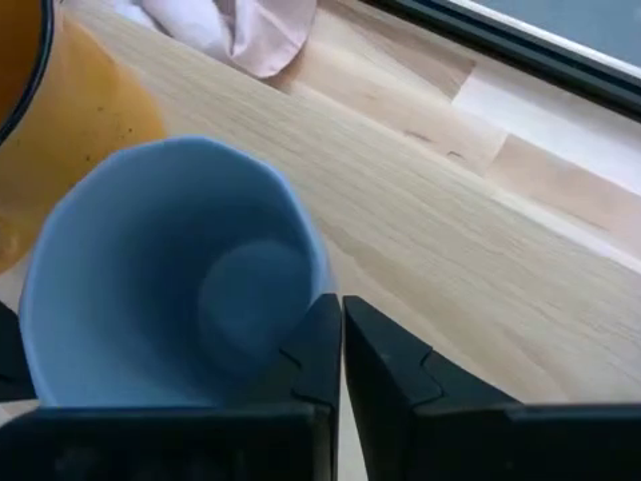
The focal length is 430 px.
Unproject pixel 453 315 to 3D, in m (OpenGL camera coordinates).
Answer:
(0.059, -0.033, -0.194)

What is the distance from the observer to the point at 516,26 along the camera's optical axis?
35.9cm

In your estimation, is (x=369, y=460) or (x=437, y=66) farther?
(x=437, y=66)

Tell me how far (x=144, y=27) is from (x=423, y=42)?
0.780 feet

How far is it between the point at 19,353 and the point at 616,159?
0.390 m

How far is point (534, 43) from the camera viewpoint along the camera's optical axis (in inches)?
13.67

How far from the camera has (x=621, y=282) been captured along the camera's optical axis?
185 mm

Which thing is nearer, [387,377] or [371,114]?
[387,377]

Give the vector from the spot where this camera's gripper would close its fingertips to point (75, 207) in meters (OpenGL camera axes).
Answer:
(-0.080, 0.027, -0.016)

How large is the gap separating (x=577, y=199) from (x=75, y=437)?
1.221ft

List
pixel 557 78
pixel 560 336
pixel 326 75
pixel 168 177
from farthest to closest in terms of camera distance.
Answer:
pixel 326 75, pixel 557 78, pixel 560 336, pixel 168 177

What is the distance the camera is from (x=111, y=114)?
0.615 feet

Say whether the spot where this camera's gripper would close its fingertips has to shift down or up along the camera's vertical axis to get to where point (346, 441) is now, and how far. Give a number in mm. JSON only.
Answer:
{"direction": "down", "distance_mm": 70}

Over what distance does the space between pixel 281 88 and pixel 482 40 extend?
0.176 metres

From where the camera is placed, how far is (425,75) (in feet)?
1.235

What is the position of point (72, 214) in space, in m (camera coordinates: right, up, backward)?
(-0.073, 0.008, -0.126)

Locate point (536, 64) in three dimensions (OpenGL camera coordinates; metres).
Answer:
(0.171, 0.140, -0.348)

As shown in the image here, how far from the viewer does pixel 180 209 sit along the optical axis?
0.156m

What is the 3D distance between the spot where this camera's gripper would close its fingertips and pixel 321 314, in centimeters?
1.9

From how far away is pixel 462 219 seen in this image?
20.2 cm

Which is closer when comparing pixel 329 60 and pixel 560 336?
pixel 560 336

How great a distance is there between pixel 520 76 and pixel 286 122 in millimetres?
238

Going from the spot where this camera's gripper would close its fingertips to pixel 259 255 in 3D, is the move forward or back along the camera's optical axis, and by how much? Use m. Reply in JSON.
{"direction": "forward", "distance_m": 0.078}

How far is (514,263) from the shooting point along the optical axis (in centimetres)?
19.4

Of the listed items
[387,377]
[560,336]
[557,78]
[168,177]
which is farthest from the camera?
[557,78]

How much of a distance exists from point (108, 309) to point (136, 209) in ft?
0.116

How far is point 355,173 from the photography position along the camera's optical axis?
0.708ft
